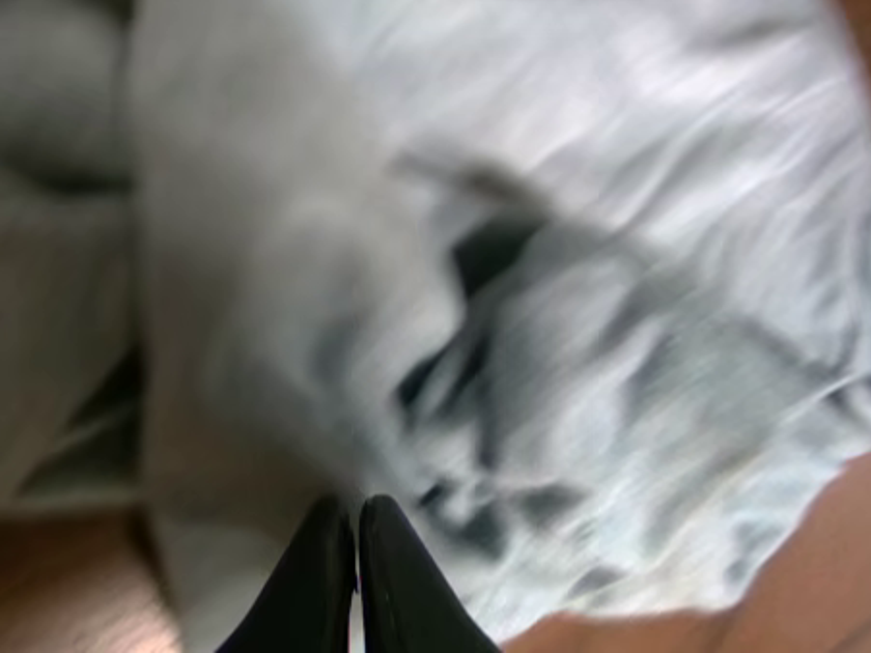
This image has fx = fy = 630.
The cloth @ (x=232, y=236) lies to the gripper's left.
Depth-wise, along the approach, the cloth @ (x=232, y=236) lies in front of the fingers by 3 centimetres.
